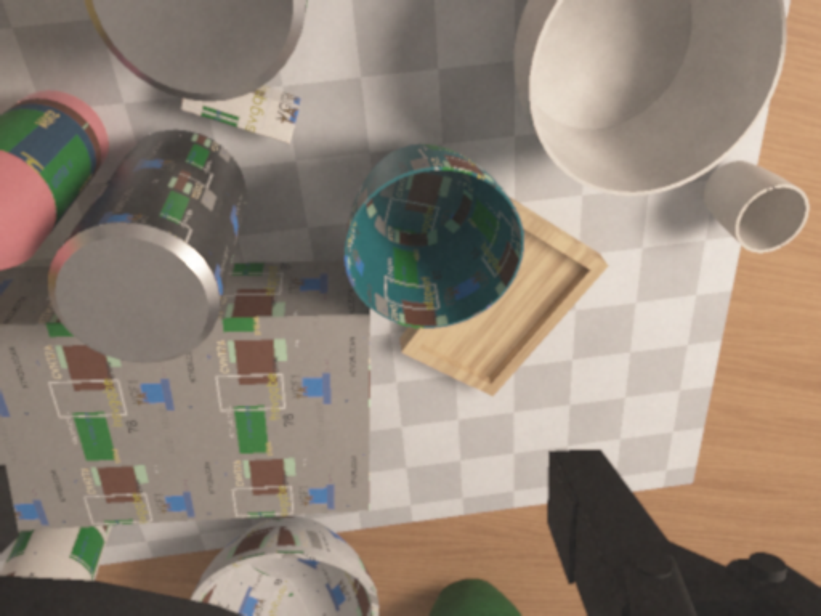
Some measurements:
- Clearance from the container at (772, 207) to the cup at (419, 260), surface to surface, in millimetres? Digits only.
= 129
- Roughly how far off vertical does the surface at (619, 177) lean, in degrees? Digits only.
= 3
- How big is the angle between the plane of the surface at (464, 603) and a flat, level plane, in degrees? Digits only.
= 71
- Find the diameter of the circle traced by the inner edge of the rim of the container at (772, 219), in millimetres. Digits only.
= 38
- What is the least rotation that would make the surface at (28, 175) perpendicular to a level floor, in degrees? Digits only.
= 0
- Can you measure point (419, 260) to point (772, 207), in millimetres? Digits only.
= 209
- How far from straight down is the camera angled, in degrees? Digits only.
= 33
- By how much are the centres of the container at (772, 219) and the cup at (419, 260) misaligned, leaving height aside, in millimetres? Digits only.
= 190
